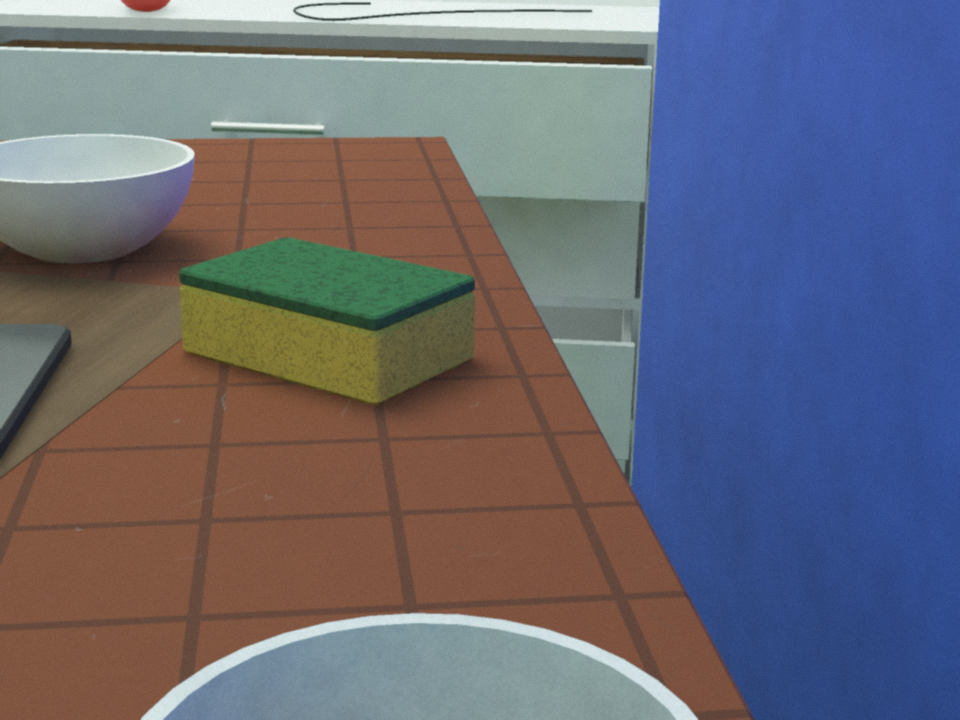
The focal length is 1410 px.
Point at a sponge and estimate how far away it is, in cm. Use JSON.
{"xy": [329, 317], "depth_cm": 53.5}
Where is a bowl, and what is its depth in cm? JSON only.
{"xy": [89, 205], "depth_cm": 67.1}
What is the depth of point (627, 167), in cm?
150.9
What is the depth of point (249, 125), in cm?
149.5
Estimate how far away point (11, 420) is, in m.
0.50
